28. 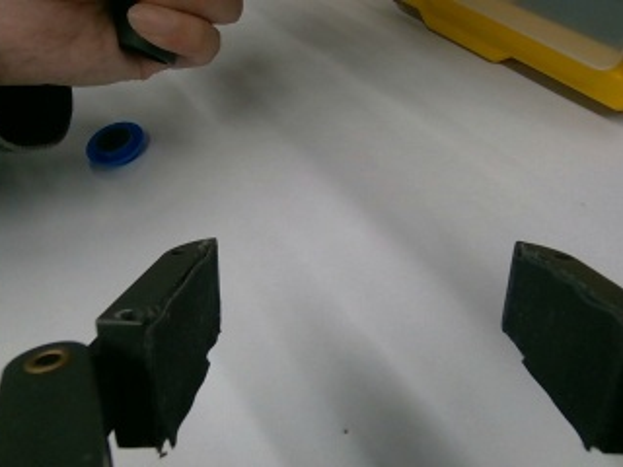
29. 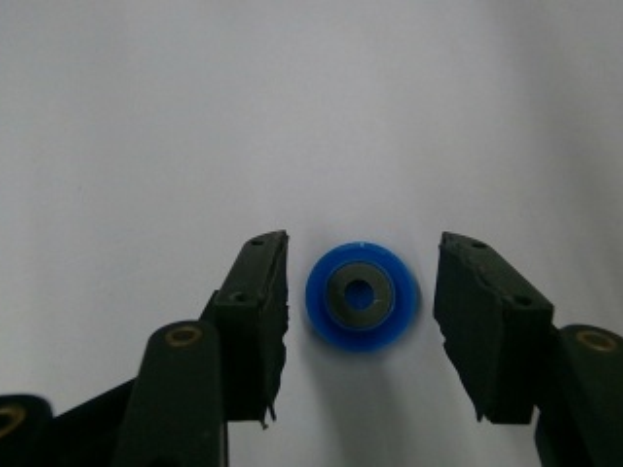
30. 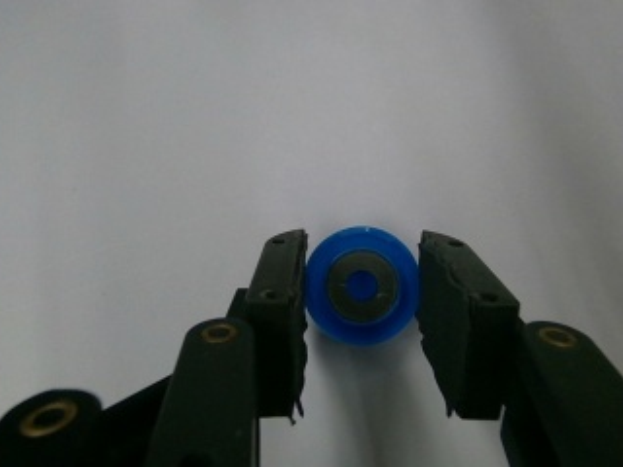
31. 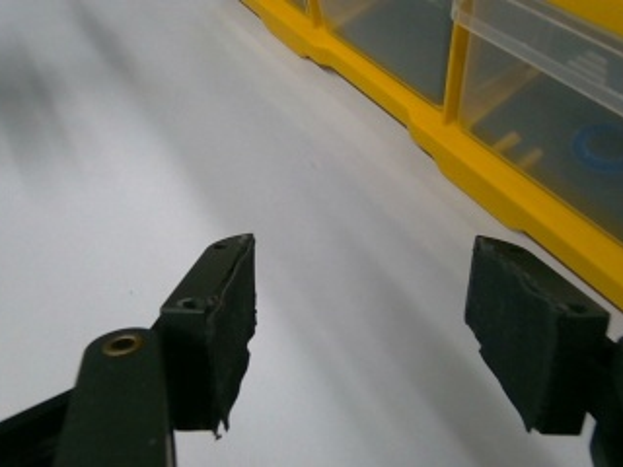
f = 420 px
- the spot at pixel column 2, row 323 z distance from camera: 24.7 centimeters
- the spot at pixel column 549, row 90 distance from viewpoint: 15.7 centimeters
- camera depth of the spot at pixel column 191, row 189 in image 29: 13.5 centimeters
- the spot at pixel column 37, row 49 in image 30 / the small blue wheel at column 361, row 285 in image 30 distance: 15.7 centimeters
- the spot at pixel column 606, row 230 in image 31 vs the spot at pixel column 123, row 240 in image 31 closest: the spot at pixel column 606, row 230 in image 31
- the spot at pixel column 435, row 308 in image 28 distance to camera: 15.8 centimeters
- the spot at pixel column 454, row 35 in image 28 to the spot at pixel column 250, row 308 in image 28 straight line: 19.0 centimeters
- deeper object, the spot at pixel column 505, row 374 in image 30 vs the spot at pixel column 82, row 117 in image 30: the spot at pixel column 82, row 117 in image 30
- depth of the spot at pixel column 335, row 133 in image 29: 13.6 centimeters
